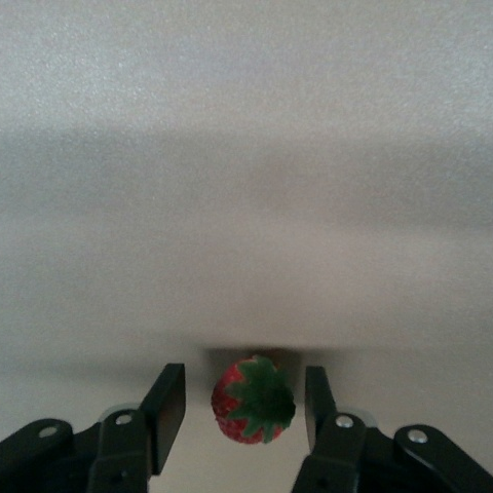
### how wide the strawberry is? In mm, please. Format: JSON
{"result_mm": 29}

